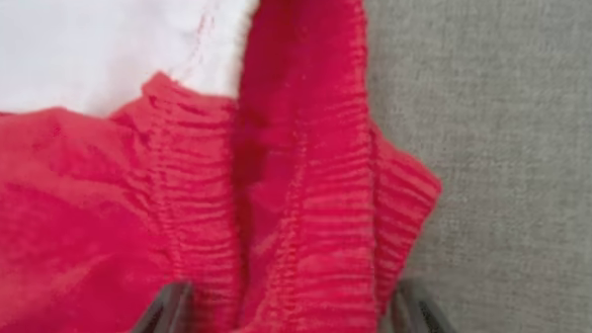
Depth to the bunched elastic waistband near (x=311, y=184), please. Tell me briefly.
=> Approximately 3.9 inches.
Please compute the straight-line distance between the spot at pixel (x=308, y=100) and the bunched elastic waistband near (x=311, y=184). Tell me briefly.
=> Somewhere around 0.7 inches.
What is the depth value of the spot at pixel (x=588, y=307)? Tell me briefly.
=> Maybe 3.7 inches.
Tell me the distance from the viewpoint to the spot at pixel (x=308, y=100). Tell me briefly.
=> About 4.2 inches.
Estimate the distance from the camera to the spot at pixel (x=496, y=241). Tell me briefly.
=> I'd estimate 4.0 inches.
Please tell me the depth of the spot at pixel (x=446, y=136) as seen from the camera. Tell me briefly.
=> 4.4 inches or so.
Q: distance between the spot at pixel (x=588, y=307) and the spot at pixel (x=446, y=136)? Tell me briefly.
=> Straight line: 1.8 inches.
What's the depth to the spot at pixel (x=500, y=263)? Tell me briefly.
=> Roughly 4.0 inches.
